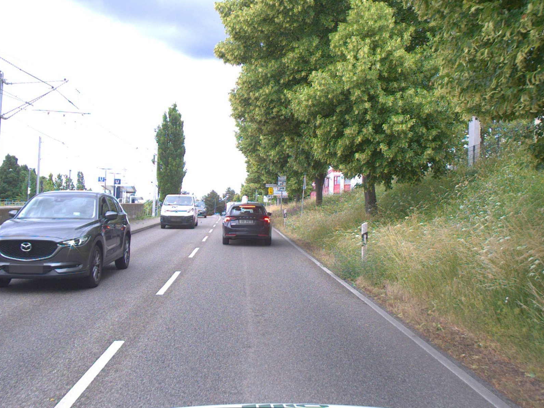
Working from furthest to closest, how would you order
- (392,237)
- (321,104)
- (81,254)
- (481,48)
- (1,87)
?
(1,87) > (321,104) > (392,237) > (81,254) > (481,48)

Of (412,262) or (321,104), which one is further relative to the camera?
(321,104)

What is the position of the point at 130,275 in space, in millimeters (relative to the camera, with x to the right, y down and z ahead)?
(-2957, 1415, 11365)

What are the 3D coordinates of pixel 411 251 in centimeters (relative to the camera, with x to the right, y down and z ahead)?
(243, 79, 968)

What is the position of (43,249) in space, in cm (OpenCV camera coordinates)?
(-405, 76, 961)

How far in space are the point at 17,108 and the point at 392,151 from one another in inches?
783

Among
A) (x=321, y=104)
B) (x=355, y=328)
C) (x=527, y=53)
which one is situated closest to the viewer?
(x=527, y=53)

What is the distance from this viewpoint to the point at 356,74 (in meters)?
15.6

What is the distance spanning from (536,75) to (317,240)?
1676 cm

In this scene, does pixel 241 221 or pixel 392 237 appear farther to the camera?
pixel 241 221

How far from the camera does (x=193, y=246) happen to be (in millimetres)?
18600

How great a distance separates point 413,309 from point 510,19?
434 cm

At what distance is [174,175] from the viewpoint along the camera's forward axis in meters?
62.0

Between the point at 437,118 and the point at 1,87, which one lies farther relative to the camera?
the point at 1,87

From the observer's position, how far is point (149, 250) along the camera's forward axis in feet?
56.2

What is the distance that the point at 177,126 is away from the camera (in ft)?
207

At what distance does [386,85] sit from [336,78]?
60.1 inches

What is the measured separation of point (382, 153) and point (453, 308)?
8233mm

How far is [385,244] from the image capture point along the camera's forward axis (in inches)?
428

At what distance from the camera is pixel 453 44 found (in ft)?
19.6

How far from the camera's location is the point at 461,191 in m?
15.8

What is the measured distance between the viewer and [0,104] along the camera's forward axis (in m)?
26.9

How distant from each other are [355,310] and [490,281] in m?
1.91
